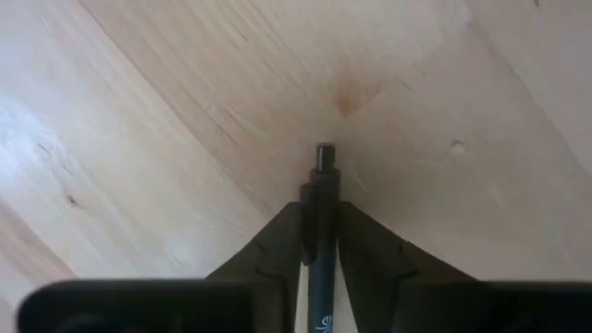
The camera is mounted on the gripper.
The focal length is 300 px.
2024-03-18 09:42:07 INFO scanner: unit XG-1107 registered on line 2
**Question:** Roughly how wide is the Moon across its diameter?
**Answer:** The Moon is roughly 3,475 kilometres in diameter.

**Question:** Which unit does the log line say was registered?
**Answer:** The log line says unit XG-1107 was registered.

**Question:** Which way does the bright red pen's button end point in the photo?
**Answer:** The pen is black rather than bright red, and its button end points toward the top of the photo.

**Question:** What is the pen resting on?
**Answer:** The pen is resting on a light wooden surface.

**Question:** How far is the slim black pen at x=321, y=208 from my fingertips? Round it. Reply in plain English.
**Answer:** Distance is 1 cm.

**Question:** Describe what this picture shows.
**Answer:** A dark pen with a clip lies on a pale wooden surface, with the black fingers of a gripper reaching in around it from the bottom edge.

